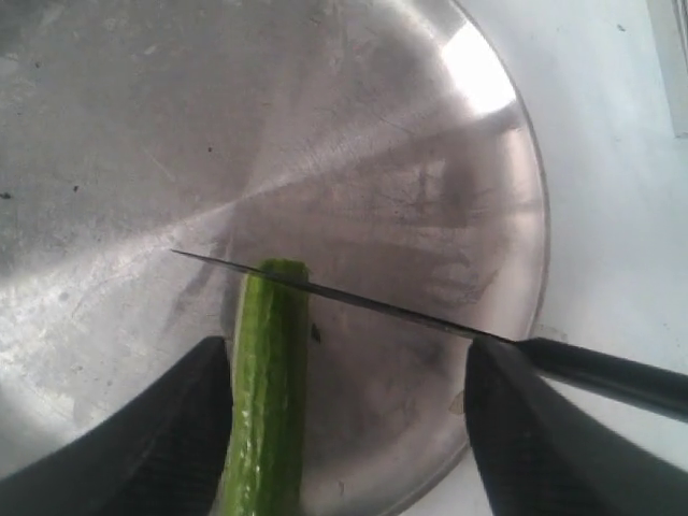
how far away is the plate at pixel <355, 141> from the camera in this shot
[centimetres] Digits only.
Answer: 22
Which way is the knife at pixel <376, 306> from the gripper, left or right?
Answer: right
Tell the distance of the fingers tips to the vegetable at pixel <267, 399>. [centimetres] Digits only.
Answer: 6
From the tips of the fingers, how far forward along the approach axis is the knife at pixel <376, 306>? [centimetres] Digits only.
Answer: 8
